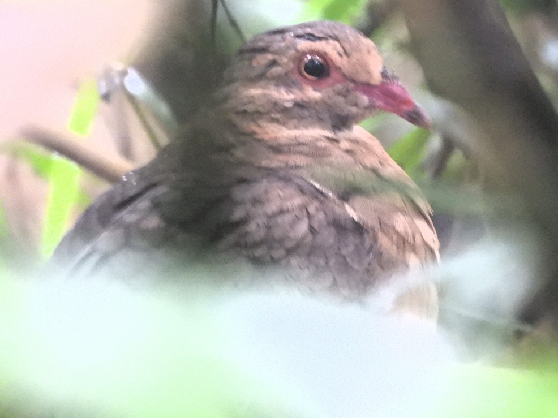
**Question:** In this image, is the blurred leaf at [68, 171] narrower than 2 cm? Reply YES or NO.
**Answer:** YES

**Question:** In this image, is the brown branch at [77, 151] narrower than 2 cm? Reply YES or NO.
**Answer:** YES

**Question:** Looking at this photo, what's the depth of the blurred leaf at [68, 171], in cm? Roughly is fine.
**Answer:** about 27 cm

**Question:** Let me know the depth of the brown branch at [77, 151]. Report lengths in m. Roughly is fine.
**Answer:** about 0.25 m

